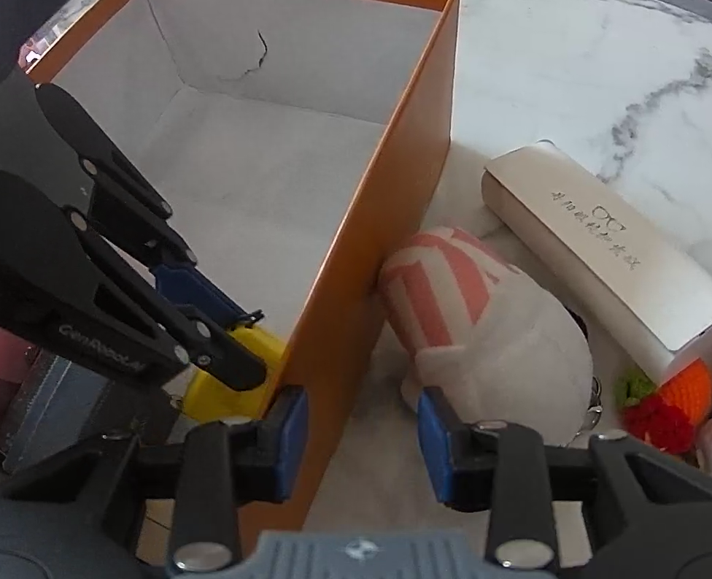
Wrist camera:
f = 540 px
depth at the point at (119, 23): 0.31 m
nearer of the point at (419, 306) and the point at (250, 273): the point at (419, 306)
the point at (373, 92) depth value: 0.33 m
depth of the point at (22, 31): 0.10 m
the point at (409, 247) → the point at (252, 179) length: 0.16 m
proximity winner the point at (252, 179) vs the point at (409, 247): the point at (409, 247)
